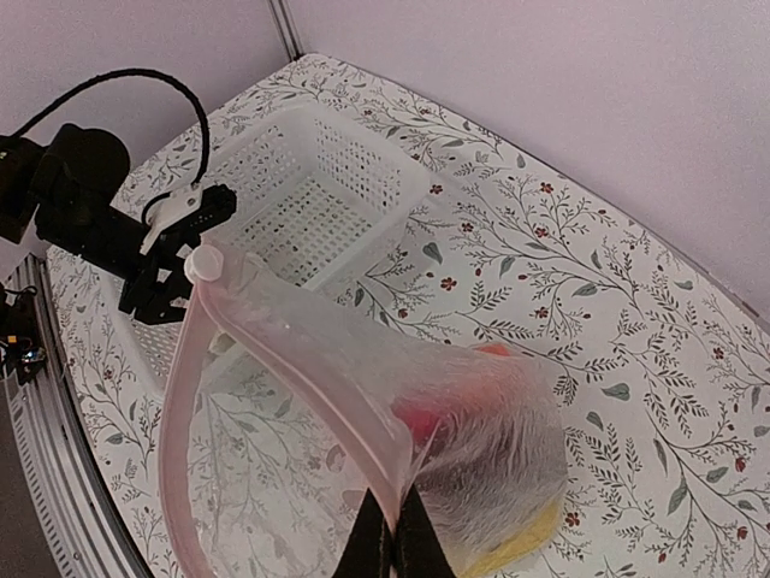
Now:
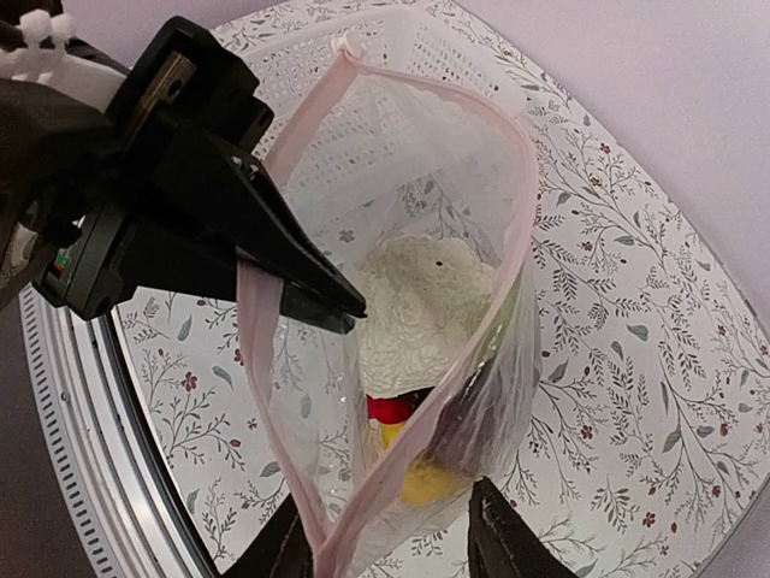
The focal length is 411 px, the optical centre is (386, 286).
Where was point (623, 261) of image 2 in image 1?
[587, 316]
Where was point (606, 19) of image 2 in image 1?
[508, 46]
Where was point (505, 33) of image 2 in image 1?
[420, 89]
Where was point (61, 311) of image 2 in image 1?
[59, 478]
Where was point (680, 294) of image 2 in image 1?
[661, 330]
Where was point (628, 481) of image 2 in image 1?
[631, 556]
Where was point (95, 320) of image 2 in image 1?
[88, 485]
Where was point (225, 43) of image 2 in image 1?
[151, 180]
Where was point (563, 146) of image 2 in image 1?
[498, 202]
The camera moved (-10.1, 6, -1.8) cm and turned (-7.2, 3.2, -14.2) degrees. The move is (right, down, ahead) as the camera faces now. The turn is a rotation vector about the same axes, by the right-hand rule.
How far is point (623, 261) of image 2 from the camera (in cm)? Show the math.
Match in image 1: (587, 316)
Lens distortion: too large to triangulate
Estimated depth ≈ 43.6 cm
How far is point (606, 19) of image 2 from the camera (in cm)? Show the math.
Match in image 1: (508, 46)
Lens distortion: too large to triangulate
Estimated depth ≈ 42.9 cm
